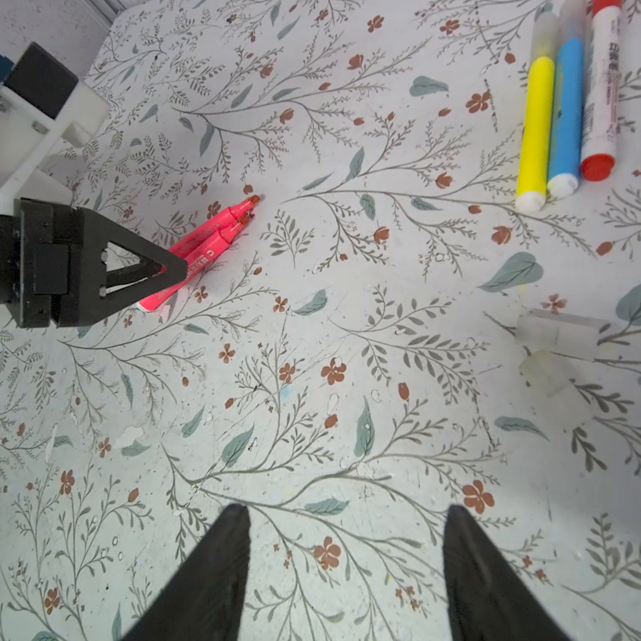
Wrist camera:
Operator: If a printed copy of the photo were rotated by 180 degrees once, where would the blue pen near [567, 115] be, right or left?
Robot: Left
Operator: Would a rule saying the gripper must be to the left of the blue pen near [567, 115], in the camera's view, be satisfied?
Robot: Yes
